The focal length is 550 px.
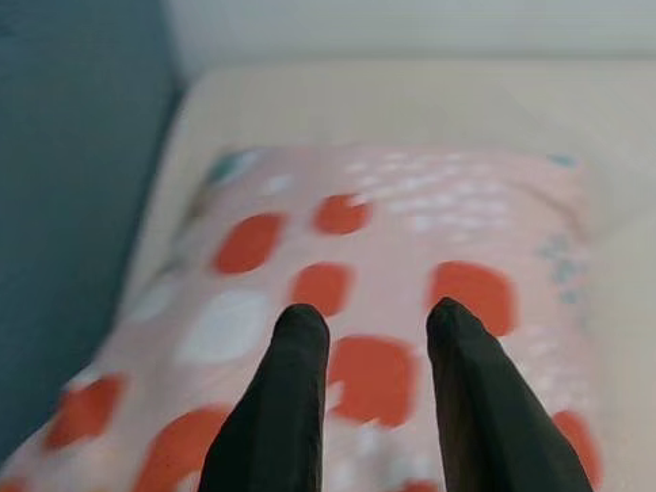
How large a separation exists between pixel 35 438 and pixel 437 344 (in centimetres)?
28.9

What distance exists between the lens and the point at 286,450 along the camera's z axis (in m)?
0.07

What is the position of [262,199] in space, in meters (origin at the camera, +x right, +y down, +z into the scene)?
(-0.051, -0.036, 0.428)

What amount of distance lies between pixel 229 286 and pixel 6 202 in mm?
159

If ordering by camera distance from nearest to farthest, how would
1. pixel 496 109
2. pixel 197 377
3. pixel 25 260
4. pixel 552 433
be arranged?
pixel 552 433, pixel 197 377, pixel 25 260, pixel 496 109

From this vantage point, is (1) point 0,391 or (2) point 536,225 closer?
(1) point 0,391

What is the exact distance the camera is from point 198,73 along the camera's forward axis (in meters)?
0.86

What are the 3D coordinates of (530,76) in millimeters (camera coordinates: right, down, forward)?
(309, -258, 834)

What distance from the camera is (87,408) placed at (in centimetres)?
30.5

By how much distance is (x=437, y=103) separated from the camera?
2.567 feet

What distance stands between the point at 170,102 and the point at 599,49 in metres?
0.67

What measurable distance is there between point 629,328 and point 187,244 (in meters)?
0.38

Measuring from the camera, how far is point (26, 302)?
1.253 feet

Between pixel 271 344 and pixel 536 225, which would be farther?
pixel 536 225

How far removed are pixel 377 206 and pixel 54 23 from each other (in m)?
0.29

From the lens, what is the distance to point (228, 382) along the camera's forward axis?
298mm

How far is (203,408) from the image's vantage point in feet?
0.94

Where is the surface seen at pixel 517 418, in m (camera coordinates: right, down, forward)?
(0.024, 0.022, 0.070)

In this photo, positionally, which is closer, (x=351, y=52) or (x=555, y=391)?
(x=555, y=391)

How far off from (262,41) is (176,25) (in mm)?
127

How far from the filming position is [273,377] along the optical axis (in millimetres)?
79

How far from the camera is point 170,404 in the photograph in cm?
29.5

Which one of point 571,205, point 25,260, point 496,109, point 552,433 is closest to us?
point 552,433
